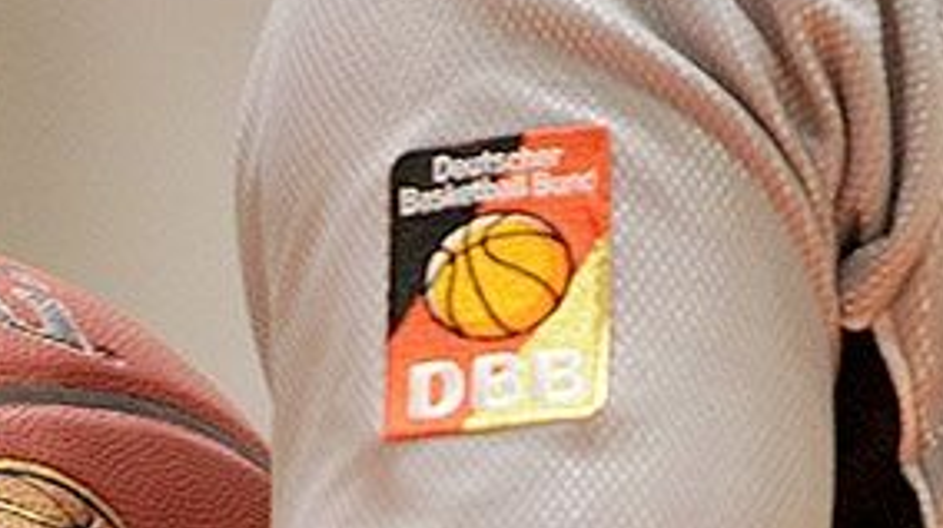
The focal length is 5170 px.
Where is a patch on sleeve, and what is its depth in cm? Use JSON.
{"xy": [499, 283], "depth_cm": 115.2}
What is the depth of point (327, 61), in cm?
118.1
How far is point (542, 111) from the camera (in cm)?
115.0
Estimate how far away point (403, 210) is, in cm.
115.5
